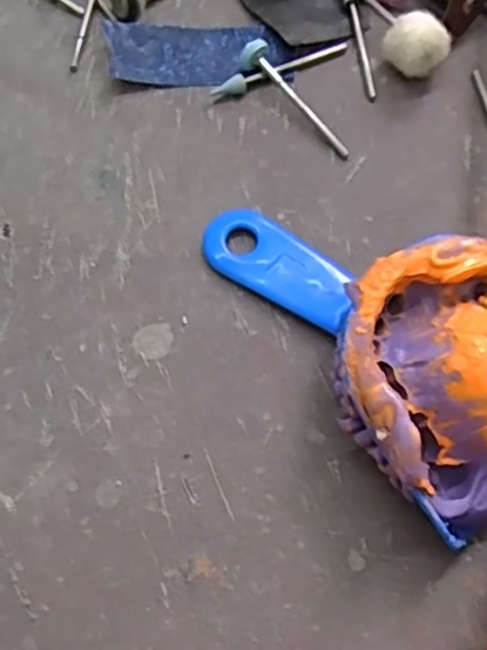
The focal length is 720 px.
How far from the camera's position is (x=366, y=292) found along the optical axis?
183mm

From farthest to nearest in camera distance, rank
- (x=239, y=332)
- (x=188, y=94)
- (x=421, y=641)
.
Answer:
(x=188, y=94), (x=239, y=332), (x=421, y=641)

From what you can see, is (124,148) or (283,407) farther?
(124,148)

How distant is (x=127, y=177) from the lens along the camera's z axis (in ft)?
0.718

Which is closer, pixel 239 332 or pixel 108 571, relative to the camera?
pixel 108 571

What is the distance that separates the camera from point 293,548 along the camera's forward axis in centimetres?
18.3

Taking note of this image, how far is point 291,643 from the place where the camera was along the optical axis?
0.175 metres

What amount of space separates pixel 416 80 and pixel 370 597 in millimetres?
158

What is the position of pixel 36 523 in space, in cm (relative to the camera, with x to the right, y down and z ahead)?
(-5.3, 5.1, 18.1)

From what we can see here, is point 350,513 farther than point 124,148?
No

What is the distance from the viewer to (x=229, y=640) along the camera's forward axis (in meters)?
0.174

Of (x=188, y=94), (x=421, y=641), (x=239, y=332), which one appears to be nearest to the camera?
(x=421, y=641)

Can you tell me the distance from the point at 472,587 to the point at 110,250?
0.133 m

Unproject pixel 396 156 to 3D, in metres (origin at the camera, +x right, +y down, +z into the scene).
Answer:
(0.047, -0.051, 0.227)

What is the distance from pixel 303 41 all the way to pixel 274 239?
0.070m

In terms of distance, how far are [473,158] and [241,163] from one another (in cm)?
7.2

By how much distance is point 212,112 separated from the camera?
0.752 ft

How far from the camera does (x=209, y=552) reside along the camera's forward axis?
18.2cm

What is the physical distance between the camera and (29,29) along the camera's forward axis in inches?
9.32

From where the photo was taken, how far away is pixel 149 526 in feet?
0.599

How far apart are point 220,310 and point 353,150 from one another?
67 millimetres

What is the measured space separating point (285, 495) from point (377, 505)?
0.024m

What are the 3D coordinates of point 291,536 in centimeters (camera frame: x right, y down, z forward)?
(1.2, 5.5, 18.4)
